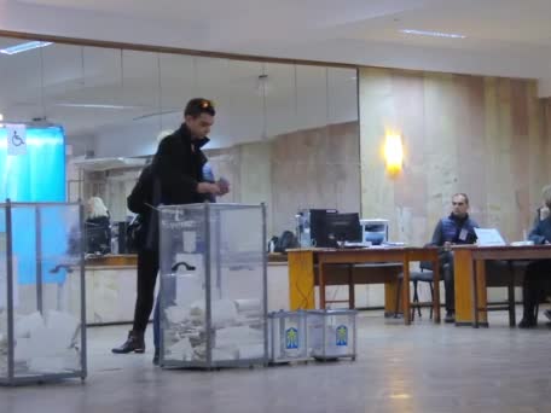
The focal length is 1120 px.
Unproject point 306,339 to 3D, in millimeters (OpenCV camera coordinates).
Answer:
(205, 887, 7446)

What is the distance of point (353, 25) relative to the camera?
12.4 meters

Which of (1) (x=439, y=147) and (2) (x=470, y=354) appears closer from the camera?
(2) (x=470, y=354)

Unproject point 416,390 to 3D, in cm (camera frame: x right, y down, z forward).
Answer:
(72, 94, 571)

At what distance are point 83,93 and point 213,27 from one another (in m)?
1.68

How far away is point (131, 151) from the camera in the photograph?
41.6 ft

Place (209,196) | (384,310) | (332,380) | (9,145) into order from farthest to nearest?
(384,310) > (9,145) > (209,196) > (332,380)

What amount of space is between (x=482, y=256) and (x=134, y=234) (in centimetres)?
431

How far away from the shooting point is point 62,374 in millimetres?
6431

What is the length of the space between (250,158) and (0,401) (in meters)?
8.18

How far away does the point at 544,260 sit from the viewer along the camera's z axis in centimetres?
1084

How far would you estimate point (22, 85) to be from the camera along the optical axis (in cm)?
1213

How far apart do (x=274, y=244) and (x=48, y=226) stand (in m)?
7.52

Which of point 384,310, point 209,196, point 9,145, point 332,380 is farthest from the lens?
point 384,310

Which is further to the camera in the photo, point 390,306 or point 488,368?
point 390,306

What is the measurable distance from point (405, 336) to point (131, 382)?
13.0 feet

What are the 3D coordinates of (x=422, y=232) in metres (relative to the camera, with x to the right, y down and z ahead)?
(1.98, 0.35, 15.04)

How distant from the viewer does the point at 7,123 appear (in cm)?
1127

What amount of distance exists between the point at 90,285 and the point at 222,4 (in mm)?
3466

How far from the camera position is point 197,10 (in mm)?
12326

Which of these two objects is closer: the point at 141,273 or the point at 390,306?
the point at 141,273

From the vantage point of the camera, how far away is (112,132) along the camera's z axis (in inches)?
495

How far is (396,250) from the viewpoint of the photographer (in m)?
11.6
